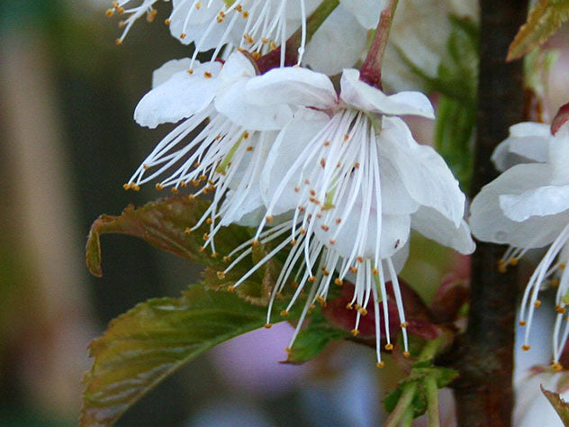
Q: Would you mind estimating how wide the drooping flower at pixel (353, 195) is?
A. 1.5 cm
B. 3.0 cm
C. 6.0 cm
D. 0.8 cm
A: B
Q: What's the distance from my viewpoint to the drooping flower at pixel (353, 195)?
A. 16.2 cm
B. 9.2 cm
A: A
